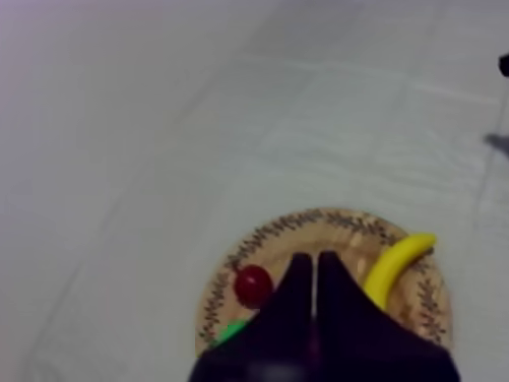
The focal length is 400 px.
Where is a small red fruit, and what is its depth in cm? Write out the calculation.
Pixel: (253, 285)
Opposite edges: (253, 264), (253, 309)
Apparent size = 309 - 264 = 45 px
Actual size: about 5.8 cm
Depth = focal length * actual size / apparent size = 400 * 5.8 / 45 = 51.6 cm
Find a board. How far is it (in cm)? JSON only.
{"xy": [333, 236], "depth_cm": 54.3}
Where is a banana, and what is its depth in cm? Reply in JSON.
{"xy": [399, 266], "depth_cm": 46.4}
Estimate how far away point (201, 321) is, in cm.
50.2
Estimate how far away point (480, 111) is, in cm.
58.9
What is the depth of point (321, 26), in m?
0.837
